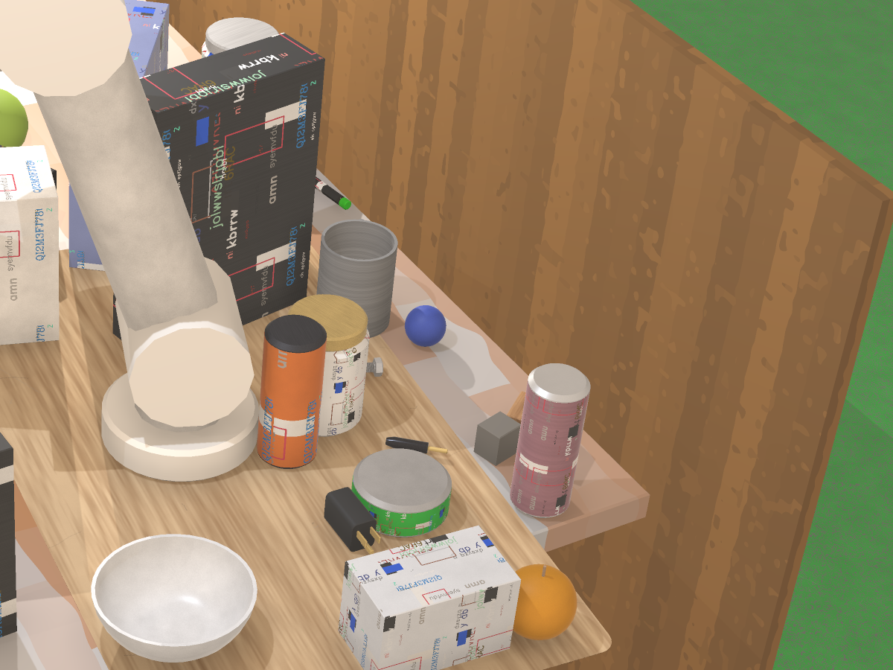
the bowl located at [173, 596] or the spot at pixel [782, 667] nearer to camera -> The bowl located at [173, 596].
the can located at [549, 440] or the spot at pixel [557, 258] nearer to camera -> The can located at [549, 440].
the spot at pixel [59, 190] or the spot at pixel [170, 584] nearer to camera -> The spot at pixel [170, 584].
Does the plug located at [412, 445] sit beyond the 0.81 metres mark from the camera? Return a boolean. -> True
